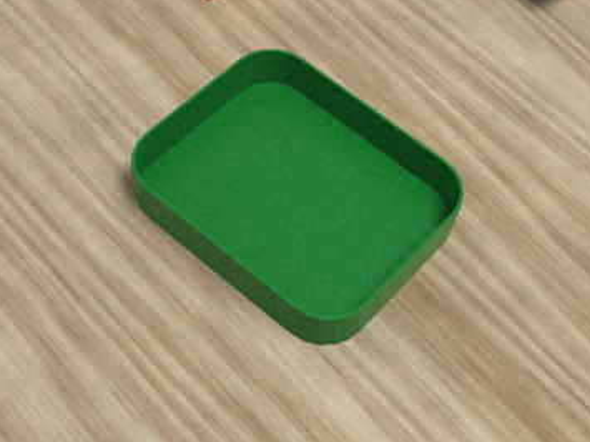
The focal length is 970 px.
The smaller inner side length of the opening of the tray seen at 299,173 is 9.9 cm.
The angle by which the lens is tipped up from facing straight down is 33°.
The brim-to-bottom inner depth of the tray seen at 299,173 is 2.2 cm.
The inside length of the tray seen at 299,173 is 12.2 cm.
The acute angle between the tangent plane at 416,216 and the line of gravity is 90°.
